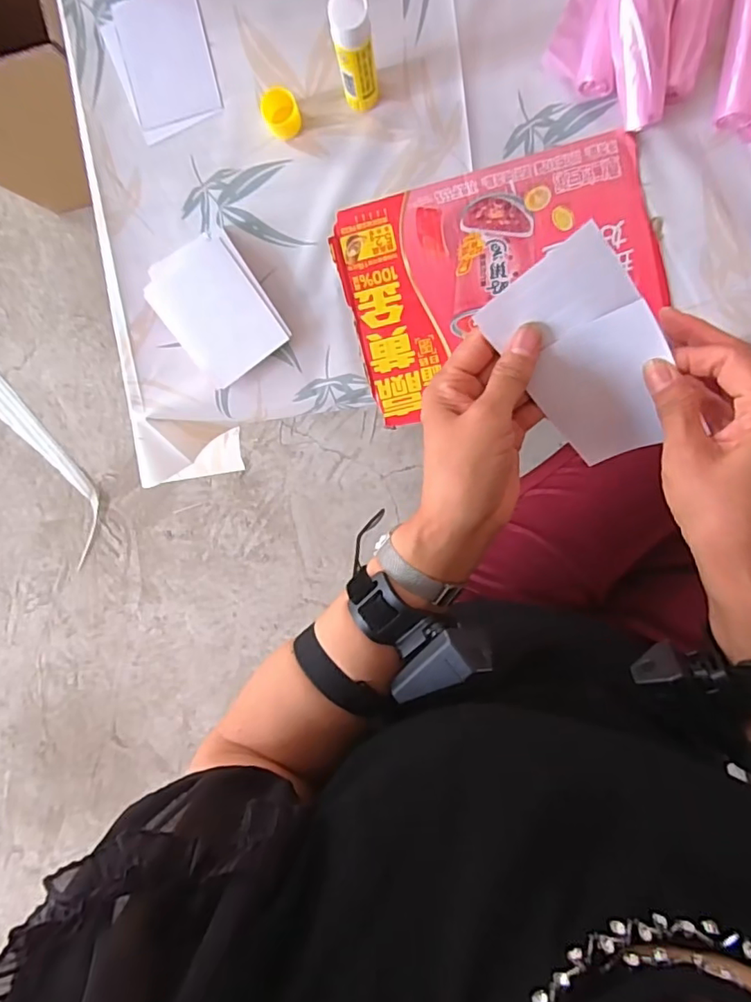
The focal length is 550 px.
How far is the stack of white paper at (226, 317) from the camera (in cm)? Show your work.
Opposite edges: (174, 251), (253, 368)
True size ≈ 13.3 cm
Apparent size = √((253 - 174)² + (368 - 251)²) = 141 px
Distance from the camera = focal length × true size / apparent size = 550 × 13.3 / 141 = 51.9 cm
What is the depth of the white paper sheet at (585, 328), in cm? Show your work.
Opposite edges: (532, 266), (660, 443)
True size ≈ 13.5 cm
Apparent size = √((660 - 532)² + (443 - 266)²) = 218 px
Distance from the camera = focal length × true size / apparent size = 550 × 13.5 / 218 = 34.1 cm
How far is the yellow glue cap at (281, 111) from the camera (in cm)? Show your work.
Opposite edges: (281, 87), (281, 140)
True size ≈ 4.8 cm
Apparent size = 140 - 87 = 53 px
Distance from the camera = focal length × true size / apparent size = 550 × 4.8 / 53 = 49.8 cm
